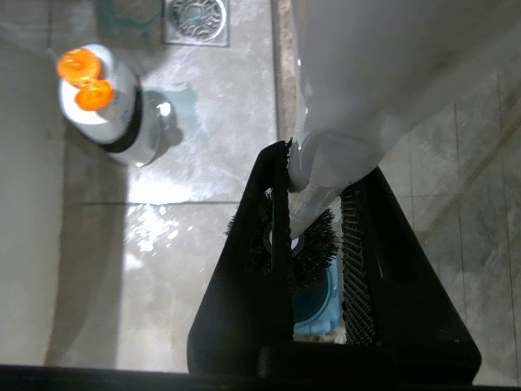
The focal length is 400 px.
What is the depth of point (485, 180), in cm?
62.5
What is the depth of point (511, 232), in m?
0.616
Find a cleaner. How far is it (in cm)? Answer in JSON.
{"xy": [104, 109], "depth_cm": 33.4}
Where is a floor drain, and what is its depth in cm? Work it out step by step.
Location: (195, 5)
Endpoints: (165, 13), (227, 14)
Span in the image = √((227 − 165)² + (14 − 13)²) = 62 px
Actual span ≈ 9.5 cm
Depth = focal length × actual span / span in the image = 400 × 9.5 / 62 = 61.3 cm
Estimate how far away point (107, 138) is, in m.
0.394
